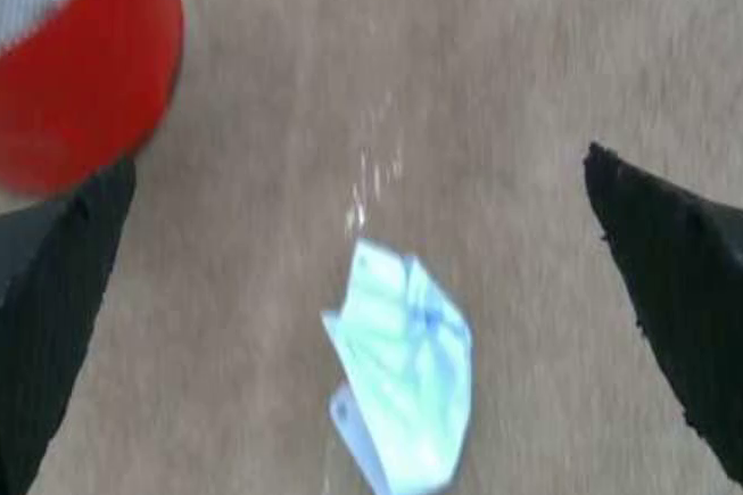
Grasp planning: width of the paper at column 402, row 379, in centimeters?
7.5 centimeters
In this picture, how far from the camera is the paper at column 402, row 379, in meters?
0.325 meters
